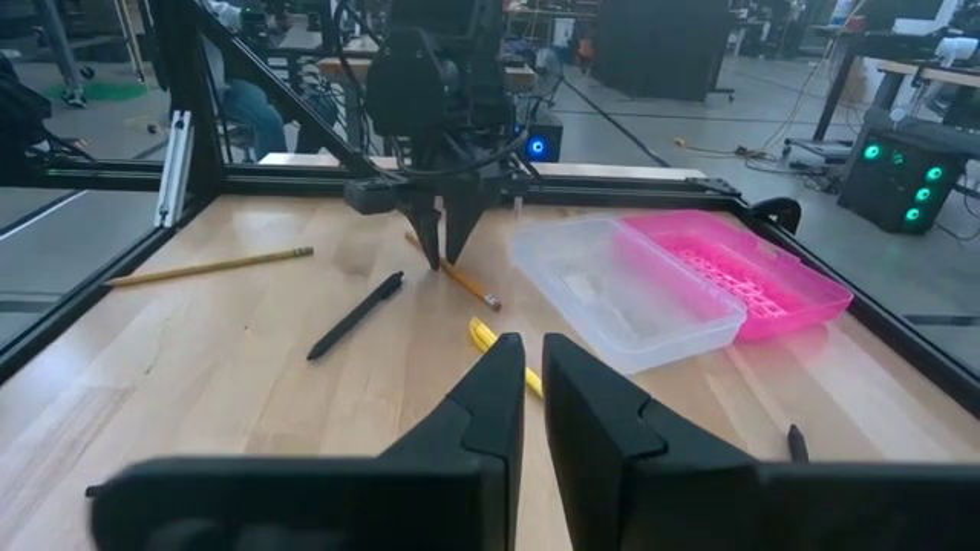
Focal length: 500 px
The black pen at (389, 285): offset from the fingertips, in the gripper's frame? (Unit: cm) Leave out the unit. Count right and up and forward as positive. (-10.6, -12.3, 34.3)
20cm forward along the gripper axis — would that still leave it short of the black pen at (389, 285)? yes
